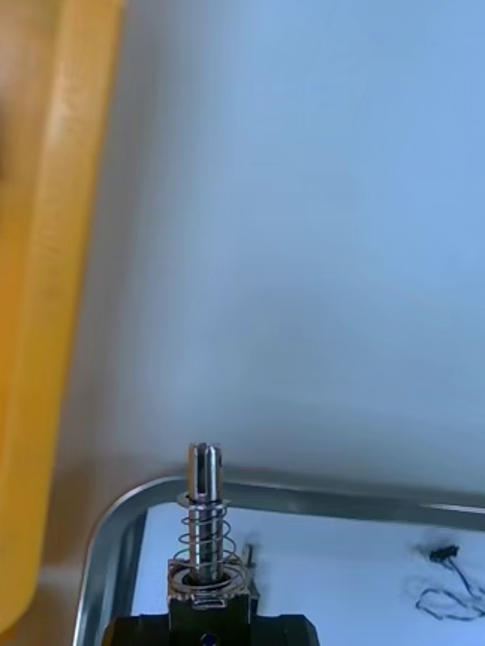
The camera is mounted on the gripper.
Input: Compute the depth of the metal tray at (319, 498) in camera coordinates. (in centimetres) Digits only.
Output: 28.1
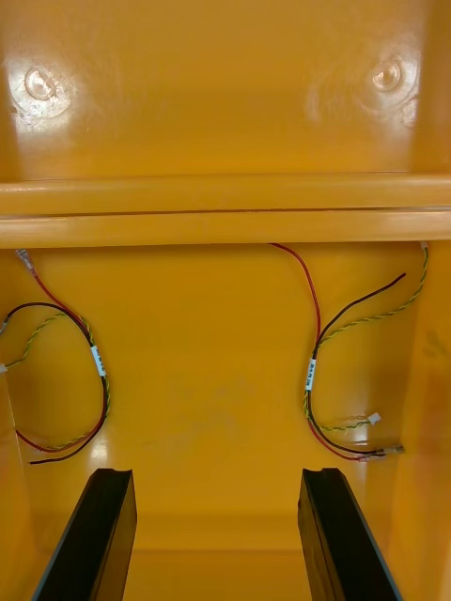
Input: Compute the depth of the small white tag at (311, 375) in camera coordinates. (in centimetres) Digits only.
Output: 27.1
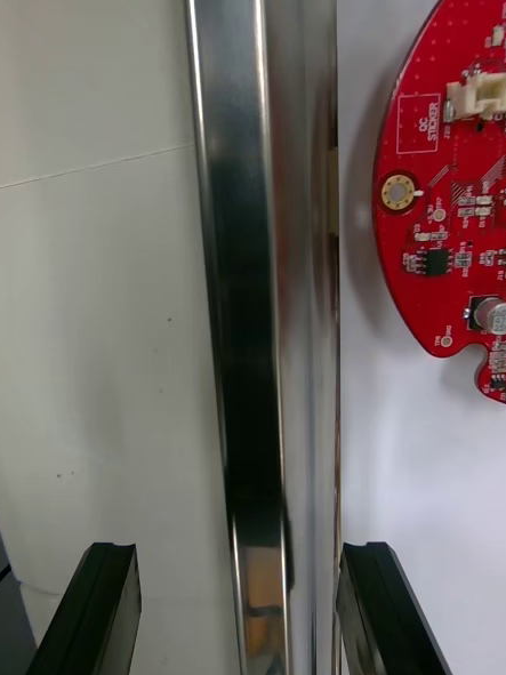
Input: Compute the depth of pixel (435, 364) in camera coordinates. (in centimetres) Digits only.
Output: 10.5
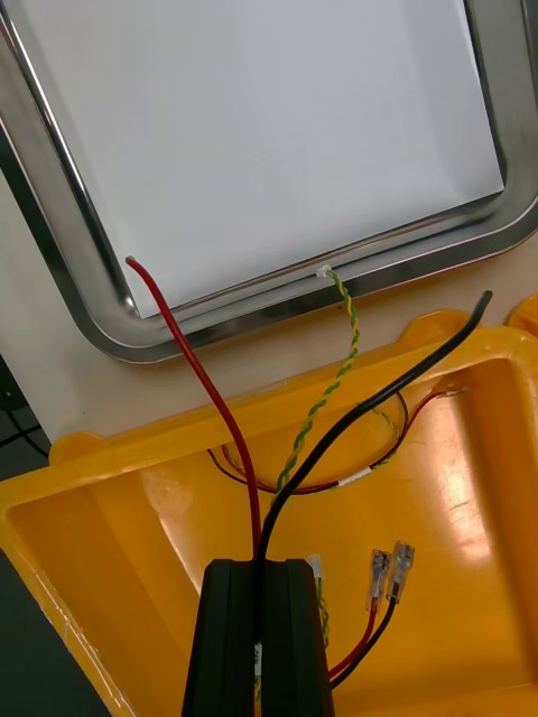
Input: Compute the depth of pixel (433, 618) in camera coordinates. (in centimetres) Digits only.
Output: 33.0
